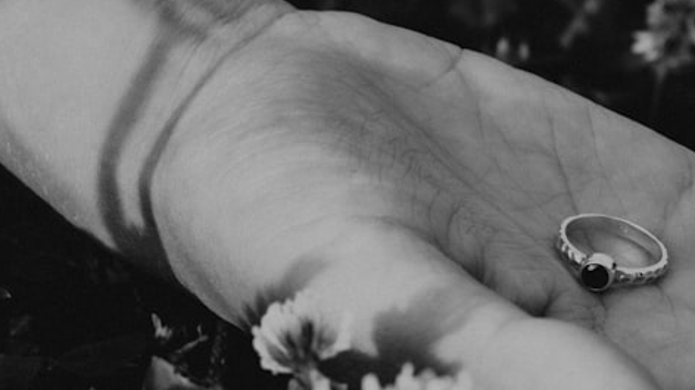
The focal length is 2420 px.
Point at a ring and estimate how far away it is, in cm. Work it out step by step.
Pixel: (605, 239)
Endpoints: (558, 237), (669, 265)
Apparent span = √((669 − 558)² + (265 − 237)²) = 114 px
True span ≈ 1.9 cm
Distance from the camera = focal length × true span ÷ apparent span = 2420 × 1.9 ÷ 114 = 40.3 cm
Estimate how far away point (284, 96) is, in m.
0.399
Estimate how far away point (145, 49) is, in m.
0.424
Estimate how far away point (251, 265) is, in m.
0.375
